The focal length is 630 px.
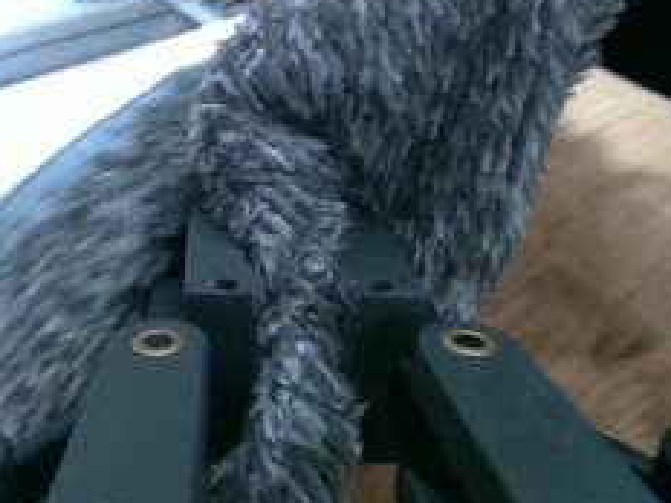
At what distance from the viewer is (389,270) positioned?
92 mm

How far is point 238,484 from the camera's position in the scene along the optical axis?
0.083m

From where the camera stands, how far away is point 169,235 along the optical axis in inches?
4.05

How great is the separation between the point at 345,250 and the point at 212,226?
0.021 m

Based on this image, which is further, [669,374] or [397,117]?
[669,374]

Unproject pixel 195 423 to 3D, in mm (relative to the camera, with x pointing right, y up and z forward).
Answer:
(-14, -17, 62)

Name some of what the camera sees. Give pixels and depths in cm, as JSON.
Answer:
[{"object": "grey fluffy cloth", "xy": [406, 96], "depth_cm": 10.6}]

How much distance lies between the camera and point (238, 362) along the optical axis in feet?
0.279

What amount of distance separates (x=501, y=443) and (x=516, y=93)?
6.2 centimetres

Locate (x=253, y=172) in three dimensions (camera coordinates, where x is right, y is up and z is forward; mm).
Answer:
(-13, 13, 98)

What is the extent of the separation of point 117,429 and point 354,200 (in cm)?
6.2

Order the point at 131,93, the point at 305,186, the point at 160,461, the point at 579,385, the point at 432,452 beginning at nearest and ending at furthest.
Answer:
the point at 160,461
the point at 432,452
the point at 305,186
the point at 579,385
the point at 131,93

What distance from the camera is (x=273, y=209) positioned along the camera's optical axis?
0.314ft

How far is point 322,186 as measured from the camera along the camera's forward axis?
0.331ft

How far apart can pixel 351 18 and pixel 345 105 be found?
1.3 centimetres

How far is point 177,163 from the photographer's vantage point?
106 millimetres

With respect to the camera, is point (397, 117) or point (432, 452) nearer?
point (432, 452)

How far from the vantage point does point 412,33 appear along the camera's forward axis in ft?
0.338
